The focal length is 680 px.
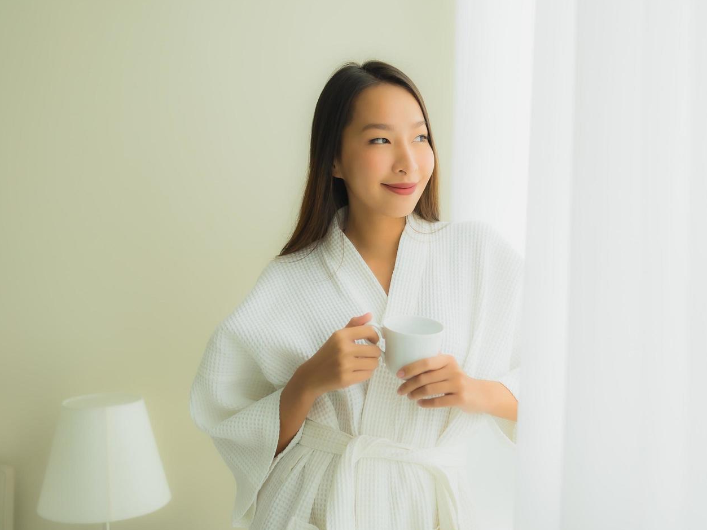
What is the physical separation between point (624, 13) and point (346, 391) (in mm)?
729

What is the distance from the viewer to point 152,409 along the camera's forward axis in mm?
1917

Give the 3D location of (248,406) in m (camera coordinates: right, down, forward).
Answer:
(-0.19, 0.26, 1.25)

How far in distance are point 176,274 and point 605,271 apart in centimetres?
139

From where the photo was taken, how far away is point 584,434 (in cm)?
75

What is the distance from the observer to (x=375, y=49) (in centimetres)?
180

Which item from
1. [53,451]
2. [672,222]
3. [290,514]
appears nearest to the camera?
[672,222]

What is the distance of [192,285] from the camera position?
1892 millimetres

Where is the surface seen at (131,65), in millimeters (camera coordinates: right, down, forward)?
(-600, -540, 1851)

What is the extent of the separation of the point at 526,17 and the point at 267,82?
2.27ft

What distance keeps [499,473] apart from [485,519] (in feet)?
0.29

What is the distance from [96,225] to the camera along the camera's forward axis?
6.20 ft

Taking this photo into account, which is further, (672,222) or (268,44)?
(268,44)

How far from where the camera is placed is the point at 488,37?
165 centimetres

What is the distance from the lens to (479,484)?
1325 mm

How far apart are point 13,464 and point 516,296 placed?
5.00ft

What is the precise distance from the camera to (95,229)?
1.89 m

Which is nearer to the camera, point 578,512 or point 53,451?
point 578,512

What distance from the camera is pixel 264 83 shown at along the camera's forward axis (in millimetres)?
1840

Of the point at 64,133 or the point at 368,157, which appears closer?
the point at 368,157

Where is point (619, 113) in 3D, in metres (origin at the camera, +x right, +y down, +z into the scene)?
(0.28, -0.16, 0.71)

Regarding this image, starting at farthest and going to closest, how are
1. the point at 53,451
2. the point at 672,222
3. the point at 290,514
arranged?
the point at 53,451 → the point at 290,514 → the point at 672,222

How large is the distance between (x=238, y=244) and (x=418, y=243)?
0.75 meters
